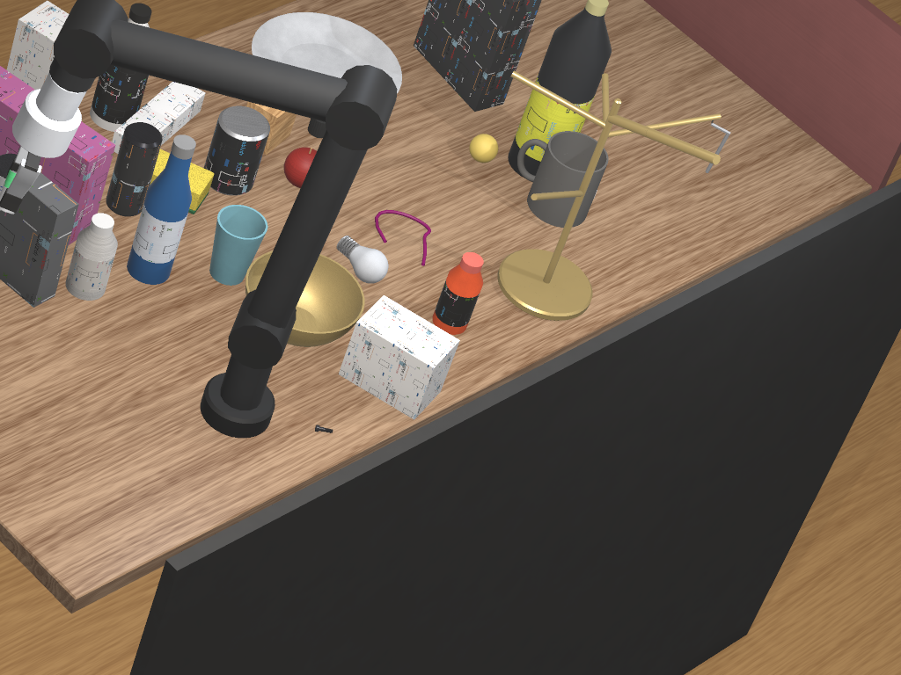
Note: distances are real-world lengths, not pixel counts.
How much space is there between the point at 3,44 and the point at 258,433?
2149 mm

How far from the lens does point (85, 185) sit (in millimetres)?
4334

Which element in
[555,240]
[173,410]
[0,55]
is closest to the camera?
[173,410]

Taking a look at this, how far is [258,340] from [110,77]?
613mm

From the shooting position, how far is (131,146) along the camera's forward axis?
14.408 ft

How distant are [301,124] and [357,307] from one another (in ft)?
1.440

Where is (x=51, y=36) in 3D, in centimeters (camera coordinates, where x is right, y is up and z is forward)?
(-54.3, 41.0, 441.2)

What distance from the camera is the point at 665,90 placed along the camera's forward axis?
16.522ft

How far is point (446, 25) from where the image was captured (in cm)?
486.2

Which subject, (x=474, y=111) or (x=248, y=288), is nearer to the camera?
(x=248, y=288)

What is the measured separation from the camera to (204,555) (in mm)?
3788

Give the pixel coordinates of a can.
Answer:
[237, 149]

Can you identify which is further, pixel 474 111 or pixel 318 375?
pixel 474 111

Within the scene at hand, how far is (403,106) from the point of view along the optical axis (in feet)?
15.830

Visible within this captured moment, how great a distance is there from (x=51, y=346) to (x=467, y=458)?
570 millimetres

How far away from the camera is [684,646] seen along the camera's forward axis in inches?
210.72

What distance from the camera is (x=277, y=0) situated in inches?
256.33

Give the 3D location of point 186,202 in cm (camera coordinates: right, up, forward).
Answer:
(-35.0, 17.9, 431.0)
